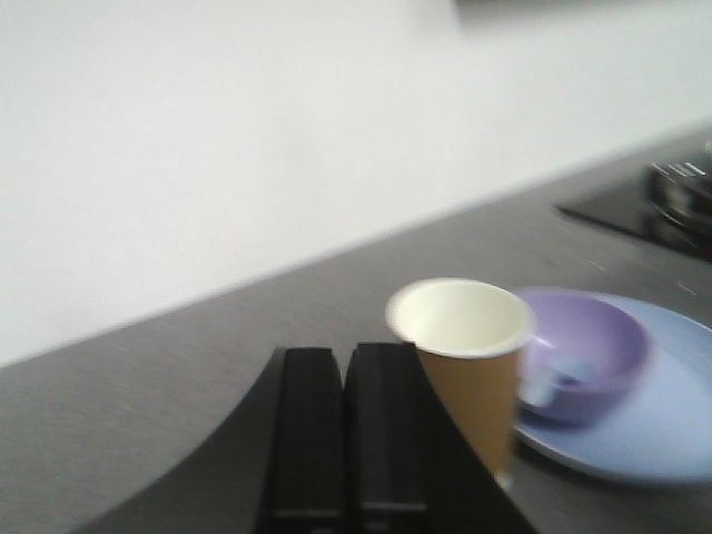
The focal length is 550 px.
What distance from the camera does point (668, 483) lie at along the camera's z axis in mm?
360

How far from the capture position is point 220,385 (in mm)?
519

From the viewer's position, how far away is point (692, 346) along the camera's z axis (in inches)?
19.16

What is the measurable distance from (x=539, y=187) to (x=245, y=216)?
19.55 inches

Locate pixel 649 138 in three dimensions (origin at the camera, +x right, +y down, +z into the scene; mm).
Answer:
(582, -205, 1052)

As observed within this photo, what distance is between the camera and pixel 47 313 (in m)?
0.592

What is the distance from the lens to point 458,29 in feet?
2.483

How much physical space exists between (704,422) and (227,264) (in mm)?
504

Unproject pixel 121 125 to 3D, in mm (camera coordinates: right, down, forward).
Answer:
(-229, -126, 575)

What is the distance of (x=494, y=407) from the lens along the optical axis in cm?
35.0

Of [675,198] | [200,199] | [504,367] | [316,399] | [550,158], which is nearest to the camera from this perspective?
[316,399]

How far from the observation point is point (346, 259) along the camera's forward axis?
2.410 ft

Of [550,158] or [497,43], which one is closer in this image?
[497,43]

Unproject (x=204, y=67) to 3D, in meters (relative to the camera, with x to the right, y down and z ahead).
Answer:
(-0.150, -0.194, 0.600)

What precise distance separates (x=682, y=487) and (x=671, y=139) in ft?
2.932

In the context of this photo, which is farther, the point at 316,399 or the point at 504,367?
the point at 504,367

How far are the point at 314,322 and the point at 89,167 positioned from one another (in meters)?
0.284

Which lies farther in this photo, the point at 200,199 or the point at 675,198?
the point at 675,198

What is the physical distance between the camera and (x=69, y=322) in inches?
23.89

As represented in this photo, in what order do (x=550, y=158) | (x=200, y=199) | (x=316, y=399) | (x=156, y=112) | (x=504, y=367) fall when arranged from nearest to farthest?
(x=316, y=399) < (x=504, y=367) < (x=156, y=112) < (x=200, y=199) < (x=550, y=158)

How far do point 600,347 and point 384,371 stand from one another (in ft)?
1.453

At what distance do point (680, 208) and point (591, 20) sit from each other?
343 millimetres

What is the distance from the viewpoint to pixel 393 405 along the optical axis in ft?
0.304
